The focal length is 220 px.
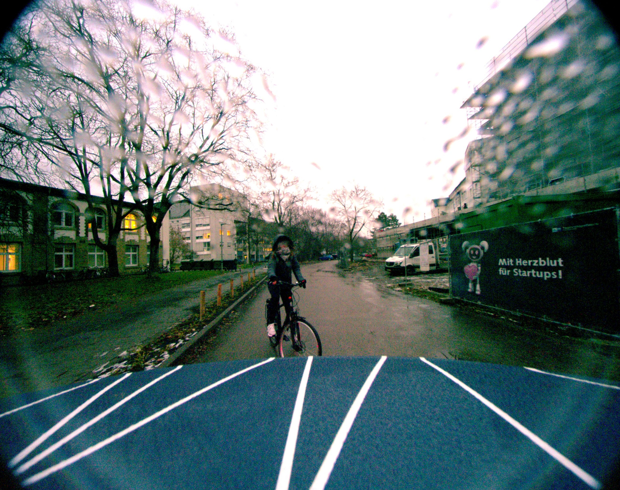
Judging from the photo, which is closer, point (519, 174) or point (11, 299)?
point (11, 299)

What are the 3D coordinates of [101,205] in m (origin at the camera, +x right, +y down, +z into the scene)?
(-20.23, -4.04, 21.03)

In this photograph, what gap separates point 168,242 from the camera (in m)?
26.9

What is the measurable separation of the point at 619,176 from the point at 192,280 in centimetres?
2655

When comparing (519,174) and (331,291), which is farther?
(519,174)

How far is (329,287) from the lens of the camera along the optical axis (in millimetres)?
11211

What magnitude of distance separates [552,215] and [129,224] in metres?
37.1

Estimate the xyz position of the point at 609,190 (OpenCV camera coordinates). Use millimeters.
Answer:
(19274, -3698, 14087)

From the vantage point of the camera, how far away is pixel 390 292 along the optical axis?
921cm

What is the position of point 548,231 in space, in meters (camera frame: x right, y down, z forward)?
(4.17, -0.28, 3.83)

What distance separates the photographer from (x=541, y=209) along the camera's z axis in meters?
5.30

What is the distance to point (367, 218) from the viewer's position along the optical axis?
1142 inches

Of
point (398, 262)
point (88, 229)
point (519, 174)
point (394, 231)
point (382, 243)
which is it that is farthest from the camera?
point (382, 243)

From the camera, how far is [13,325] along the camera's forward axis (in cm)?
546

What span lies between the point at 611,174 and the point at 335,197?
2198cm

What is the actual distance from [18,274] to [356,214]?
102 ft

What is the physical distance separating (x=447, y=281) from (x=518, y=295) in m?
2.33

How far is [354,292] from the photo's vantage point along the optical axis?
9708 mm

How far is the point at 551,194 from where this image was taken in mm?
16062

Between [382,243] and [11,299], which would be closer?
[11,299]

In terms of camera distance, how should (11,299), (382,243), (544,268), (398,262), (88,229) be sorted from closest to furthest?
1. (544,268)
2. (11,299)
3. (398,262)
4. (88,229)
5. (382,243)

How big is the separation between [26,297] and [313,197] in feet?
83.2

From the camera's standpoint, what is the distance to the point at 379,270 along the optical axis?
2069 centimetres
